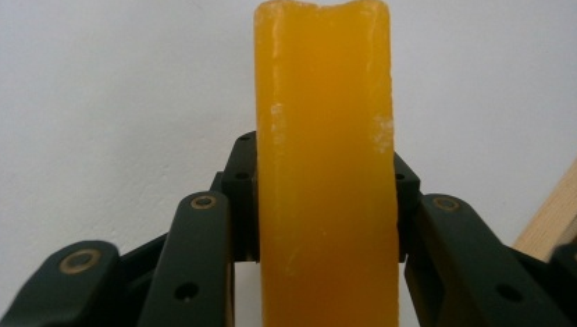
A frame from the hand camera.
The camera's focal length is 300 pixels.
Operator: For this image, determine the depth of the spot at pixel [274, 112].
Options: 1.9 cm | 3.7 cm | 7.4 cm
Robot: 7.4 cm
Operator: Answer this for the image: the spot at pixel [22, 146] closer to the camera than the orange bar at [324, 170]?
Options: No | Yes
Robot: No
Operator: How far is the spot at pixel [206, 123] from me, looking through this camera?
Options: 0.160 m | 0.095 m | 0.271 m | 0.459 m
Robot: 0.160 m
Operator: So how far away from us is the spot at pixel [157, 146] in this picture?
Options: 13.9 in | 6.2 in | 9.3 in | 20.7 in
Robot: 6.2 in
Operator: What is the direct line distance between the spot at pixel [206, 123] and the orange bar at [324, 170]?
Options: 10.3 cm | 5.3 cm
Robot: 10.3 cm
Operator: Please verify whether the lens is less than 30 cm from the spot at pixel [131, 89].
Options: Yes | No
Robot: Yes
